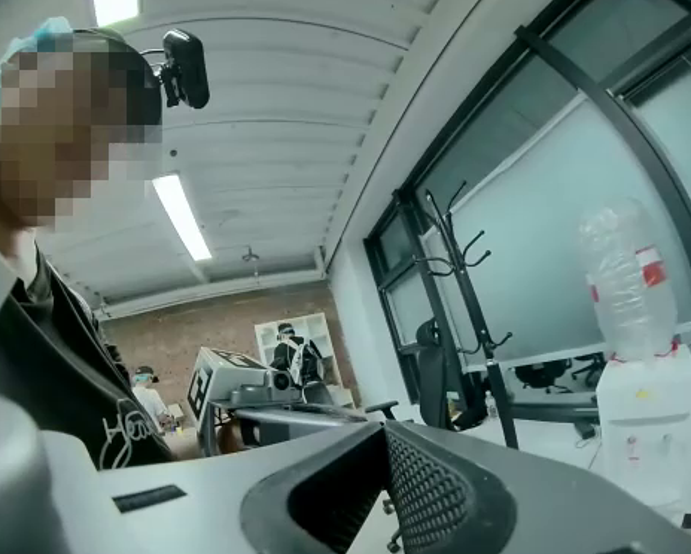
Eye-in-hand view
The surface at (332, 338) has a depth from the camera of 130.8 in.
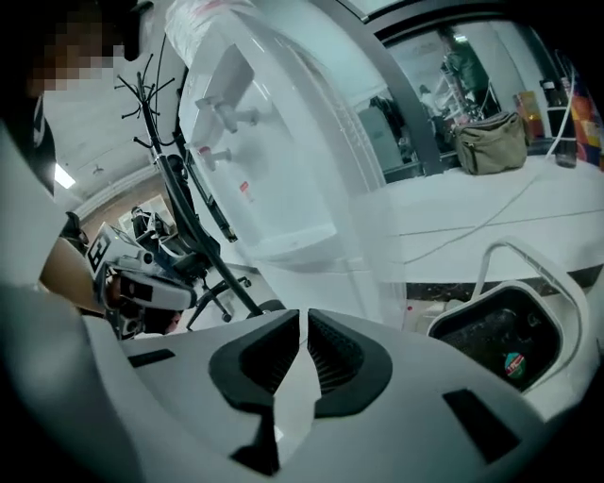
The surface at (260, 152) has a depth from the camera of 7.8 in.
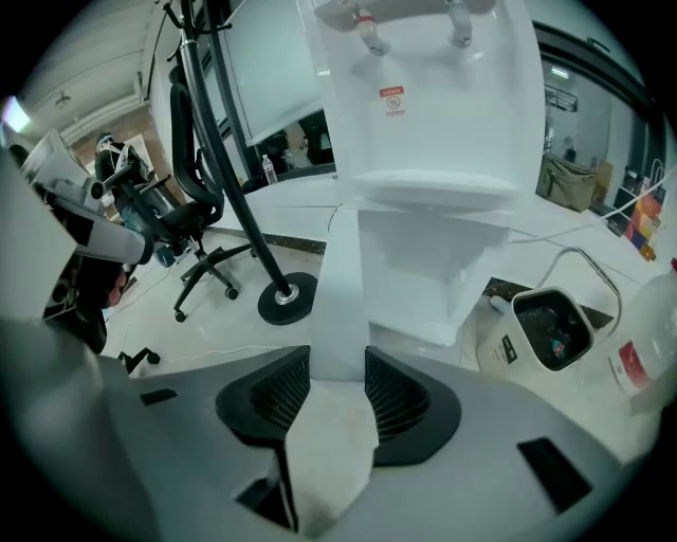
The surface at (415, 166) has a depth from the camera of 8.1 in.
